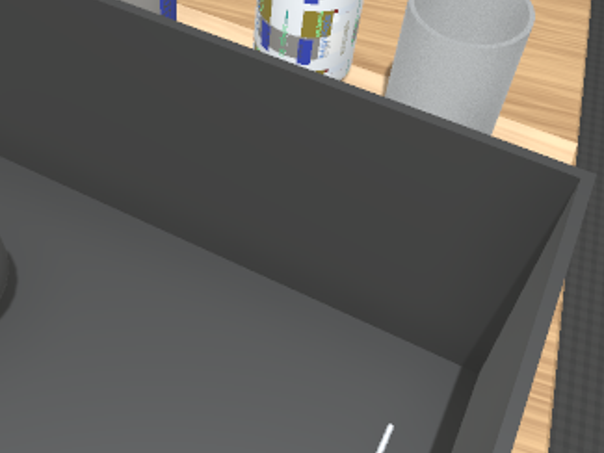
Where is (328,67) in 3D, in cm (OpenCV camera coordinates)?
(1.8, -10.5, 60.2)

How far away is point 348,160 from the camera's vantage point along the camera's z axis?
42.4 cm

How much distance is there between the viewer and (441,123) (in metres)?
0.386

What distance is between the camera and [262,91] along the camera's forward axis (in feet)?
1.353

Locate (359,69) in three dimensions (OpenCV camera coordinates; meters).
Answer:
(0.040, -0.109, 0.639)

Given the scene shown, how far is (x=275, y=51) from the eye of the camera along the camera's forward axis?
59.3 cm

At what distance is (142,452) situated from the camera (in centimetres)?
46.5

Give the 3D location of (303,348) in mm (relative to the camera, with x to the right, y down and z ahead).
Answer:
(0, 65, 508)

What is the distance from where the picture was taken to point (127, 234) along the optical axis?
0.537 m

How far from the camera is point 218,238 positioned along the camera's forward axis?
522 mm

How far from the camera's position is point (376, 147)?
0.410 meters

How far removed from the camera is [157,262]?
52.9cm
